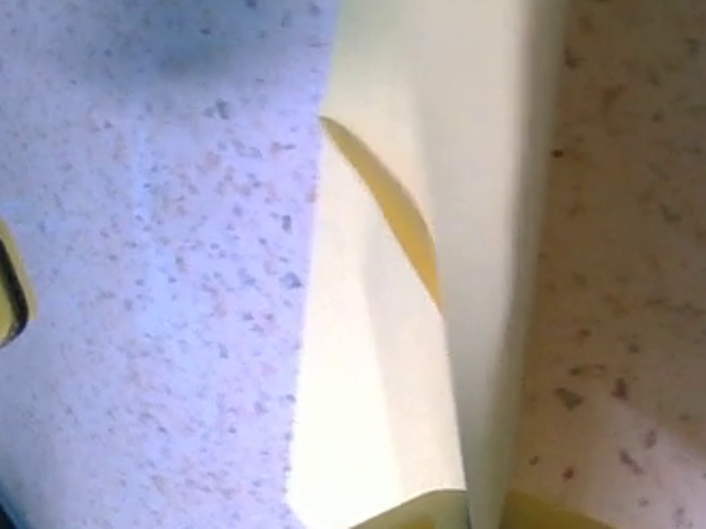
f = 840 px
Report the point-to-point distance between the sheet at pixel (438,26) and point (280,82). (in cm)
Around 4.7 cm, point to point.
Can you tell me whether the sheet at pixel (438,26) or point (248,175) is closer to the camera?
Going with the sheet at pixel (438,26).
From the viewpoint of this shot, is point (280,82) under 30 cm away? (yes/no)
yes
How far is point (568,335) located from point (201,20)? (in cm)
10.5 cm or so.
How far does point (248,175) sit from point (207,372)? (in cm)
Roughly 6.5 cm in a straight line.
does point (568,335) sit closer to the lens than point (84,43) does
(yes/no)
yes
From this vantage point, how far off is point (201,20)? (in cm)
It's about 17.4 cm away.
